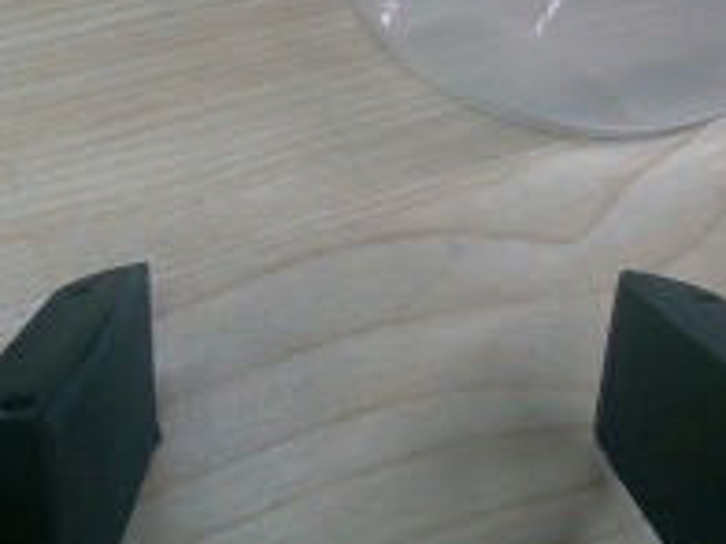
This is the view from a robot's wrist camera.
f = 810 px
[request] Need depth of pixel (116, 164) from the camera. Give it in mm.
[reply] 128 mm
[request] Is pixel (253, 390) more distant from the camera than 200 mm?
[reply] No
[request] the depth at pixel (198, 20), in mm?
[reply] 147 mm
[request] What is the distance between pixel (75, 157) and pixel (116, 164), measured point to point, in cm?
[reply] 0.7 cm
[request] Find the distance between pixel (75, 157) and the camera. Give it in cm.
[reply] 12.8 cm
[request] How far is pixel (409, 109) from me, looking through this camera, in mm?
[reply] 142 mm
